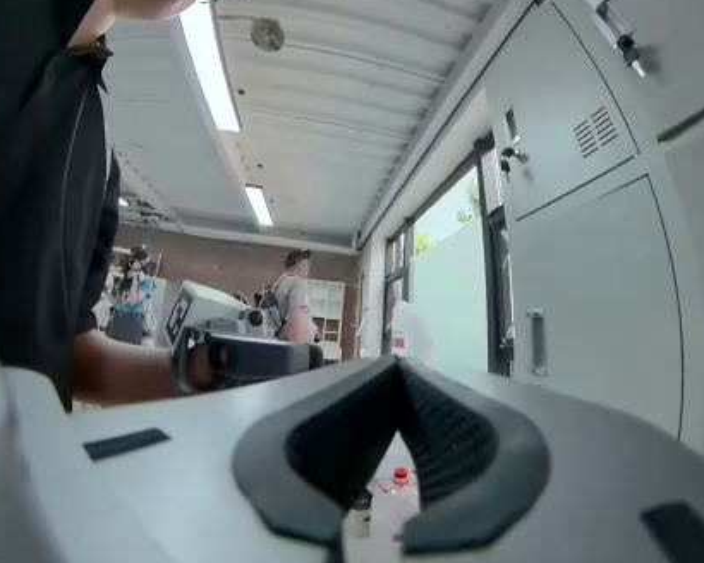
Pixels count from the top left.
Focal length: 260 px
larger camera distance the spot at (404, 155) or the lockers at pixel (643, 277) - the spot at (404, 155)
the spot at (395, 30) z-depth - 1.17 m
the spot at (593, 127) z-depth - 0.24 m
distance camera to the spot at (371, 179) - 3.06 m
